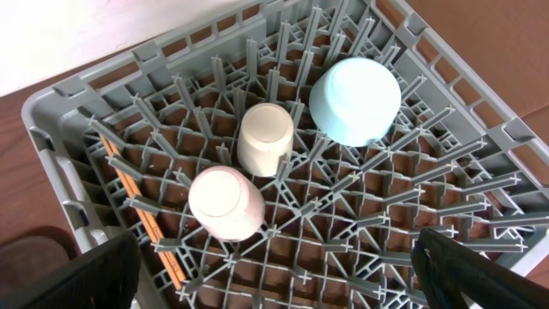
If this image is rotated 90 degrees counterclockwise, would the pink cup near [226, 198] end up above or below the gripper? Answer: Below
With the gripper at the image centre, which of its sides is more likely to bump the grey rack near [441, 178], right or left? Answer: Right
